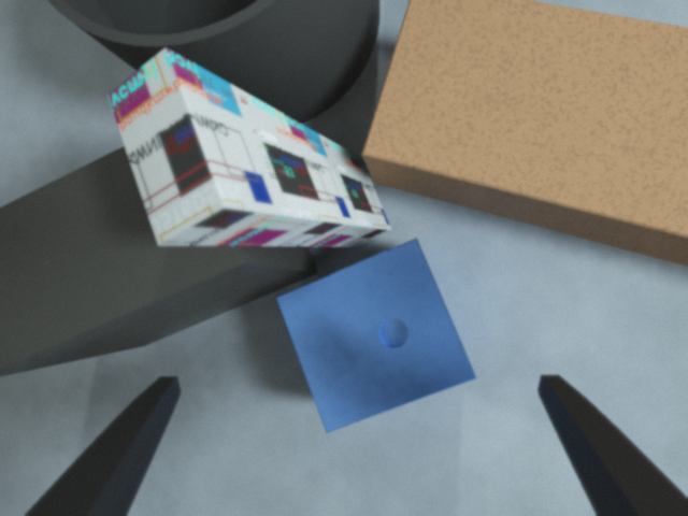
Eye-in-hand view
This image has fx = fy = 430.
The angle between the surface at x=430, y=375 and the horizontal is 0 deg.
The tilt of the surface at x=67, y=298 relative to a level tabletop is 0 deg.
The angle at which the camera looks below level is 79 deg.
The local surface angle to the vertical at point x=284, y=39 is 0 deg.
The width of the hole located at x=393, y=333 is 0.01m.
